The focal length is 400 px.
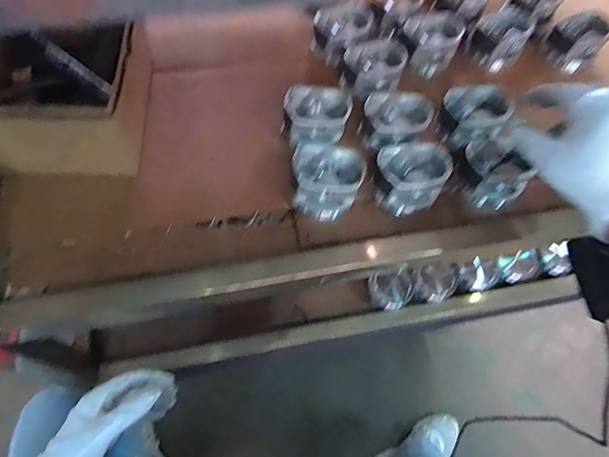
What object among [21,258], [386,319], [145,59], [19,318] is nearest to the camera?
[19,318]

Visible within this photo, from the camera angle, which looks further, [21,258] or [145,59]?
[145,59]

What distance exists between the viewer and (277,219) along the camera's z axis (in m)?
0.442

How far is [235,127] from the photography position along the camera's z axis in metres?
0.478

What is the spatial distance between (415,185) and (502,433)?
1054 mm

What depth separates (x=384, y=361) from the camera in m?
1.145

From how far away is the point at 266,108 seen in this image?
0.503 metres

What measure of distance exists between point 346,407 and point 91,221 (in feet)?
3.018

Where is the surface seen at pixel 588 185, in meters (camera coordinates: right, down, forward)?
(0.219, -0.034, 0.320)

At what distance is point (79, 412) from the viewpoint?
0.382 m

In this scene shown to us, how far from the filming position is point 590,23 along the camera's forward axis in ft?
1.840

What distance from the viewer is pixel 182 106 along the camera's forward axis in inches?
18.80

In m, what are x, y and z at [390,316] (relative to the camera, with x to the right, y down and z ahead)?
(0.147, 0.152, 0.696)

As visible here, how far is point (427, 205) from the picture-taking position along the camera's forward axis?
1.497 feet

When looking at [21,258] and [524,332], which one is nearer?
[21,258]

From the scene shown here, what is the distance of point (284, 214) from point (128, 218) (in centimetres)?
16.7

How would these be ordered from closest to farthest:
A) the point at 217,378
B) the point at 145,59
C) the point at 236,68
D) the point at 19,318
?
1. the point at 19,318
2. the point at 145,59
3. the point at 236,68
4. the point at 217,378

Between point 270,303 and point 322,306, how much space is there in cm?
9.2

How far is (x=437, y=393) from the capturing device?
3.732 feet

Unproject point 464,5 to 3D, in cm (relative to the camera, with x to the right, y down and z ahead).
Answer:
(23.1, -32.3, 58.9)

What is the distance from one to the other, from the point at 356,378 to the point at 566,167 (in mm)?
924

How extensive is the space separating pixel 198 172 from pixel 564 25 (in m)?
0.545

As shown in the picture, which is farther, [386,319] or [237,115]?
[386,319]
